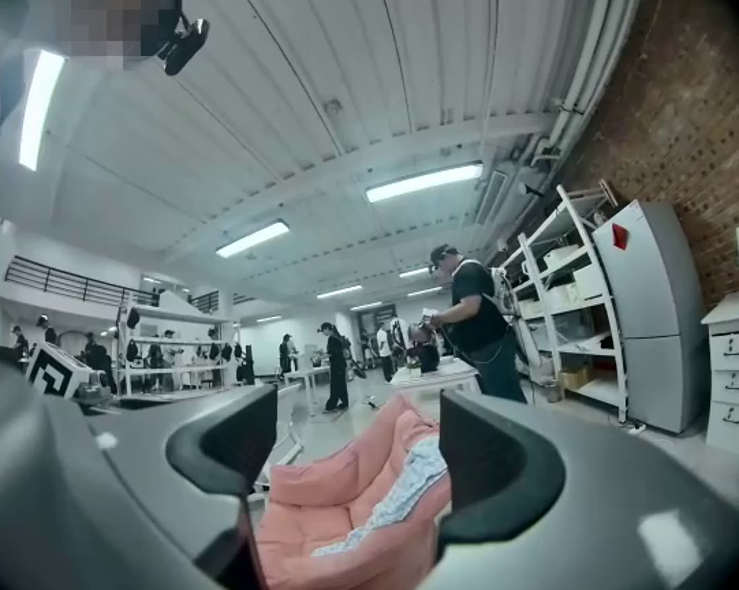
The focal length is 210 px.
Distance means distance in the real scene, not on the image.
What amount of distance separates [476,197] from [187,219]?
4.131m

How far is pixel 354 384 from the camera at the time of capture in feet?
15.797

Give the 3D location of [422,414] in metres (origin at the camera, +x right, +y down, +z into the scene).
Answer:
(0.192, 0.427, 0.672)

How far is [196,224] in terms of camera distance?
2.185m

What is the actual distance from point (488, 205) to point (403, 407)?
305.9cm

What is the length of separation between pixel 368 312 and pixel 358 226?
2.345m

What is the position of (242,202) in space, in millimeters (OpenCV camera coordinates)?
(-1527, -1110, 2098)

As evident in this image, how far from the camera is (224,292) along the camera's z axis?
3.651m

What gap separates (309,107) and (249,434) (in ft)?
6.599

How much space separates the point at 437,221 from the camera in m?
3.403

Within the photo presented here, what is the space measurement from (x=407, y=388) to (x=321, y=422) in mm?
2143

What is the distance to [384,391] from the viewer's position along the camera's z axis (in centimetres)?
418.5

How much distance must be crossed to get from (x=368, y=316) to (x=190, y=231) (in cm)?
390.8

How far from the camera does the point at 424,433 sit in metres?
0.526

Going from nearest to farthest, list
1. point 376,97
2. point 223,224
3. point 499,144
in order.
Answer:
point 376,97, point 499,144, point 223,224

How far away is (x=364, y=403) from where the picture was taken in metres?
3.559

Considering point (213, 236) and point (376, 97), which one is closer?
point (376, 97)

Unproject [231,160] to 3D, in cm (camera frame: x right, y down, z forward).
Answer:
(-131.8, -129.2, 151.7)

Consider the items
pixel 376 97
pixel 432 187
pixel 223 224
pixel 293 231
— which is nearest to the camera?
pixel 376 97

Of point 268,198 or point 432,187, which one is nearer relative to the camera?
point 268,198

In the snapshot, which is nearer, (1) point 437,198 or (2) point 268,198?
(2) point 268,198

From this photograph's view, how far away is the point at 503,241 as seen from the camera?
2912 millimetres

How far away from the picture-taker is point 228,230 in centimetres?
241.5
